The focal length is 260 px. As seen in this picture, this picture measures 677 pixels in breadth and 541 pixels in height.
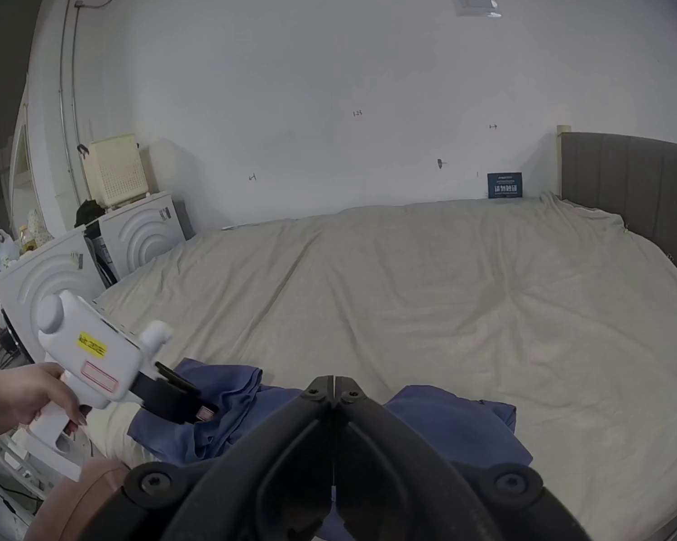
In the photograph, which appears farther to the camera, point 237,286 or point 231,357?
point 237,286

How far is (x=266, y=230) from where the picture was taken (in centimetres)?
112.2

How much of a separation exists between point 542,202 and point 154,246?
1964 millimetres

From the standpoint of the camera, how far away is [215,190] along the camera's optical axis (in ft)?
4.71

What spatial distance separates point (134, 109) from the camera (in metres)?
1.28

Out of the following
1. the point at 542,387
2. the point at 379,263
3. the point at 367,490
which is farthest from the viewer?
the point at 379,263

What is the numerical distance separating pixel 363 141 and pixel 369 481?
1.24 m

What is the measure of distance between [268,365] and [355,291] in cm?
23.1

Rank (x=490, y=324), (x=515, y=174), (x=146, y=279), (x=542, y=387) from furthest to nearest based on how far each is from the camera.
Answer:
(x=515, y=174)
(x=146, y=279)
(x=490, y=324)
(x=542, y=387)

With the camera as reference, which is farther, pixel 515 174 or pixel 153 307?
pixel 515 174

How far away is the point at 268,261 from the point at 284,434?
72.3 cm

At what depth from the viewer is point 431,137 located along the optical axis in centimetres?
100.7

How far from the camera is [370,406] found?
82mm

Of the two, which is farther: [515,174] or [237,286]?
[515,174]

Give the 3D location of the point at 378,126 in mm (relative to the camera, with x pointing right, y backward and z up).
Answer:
(184, -1048, 658)

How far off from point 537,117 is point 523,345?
3.743 feet

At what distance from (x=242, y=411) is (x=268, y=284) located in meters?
0.37

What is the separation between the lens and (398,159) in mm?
1095

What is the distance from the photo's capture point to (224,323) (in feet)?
1.63

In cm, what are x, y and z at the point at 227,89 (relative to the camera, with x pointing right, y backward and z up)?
(-61.1, -110.9, 100.8)

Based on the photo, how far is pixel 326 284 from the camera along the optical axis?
57.2 cm

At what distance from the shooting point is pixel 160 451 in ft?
0.66

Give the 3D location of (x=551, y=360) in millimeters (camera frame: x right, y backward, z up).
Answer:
(294, -261, -125)
